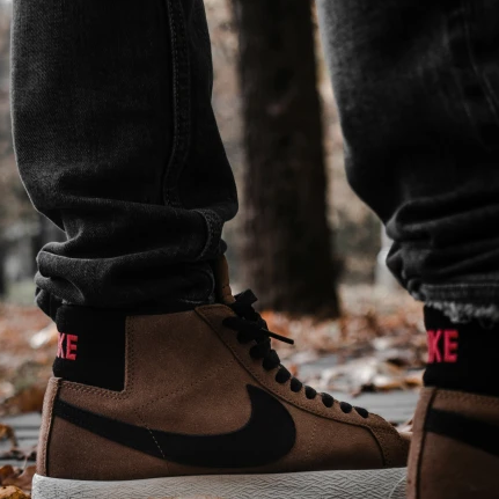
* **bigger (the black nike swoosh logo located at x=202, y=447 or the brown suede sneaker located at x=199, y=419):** The brown suede sneaker.
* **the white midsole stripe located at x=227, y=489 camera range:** 1.22 meters.
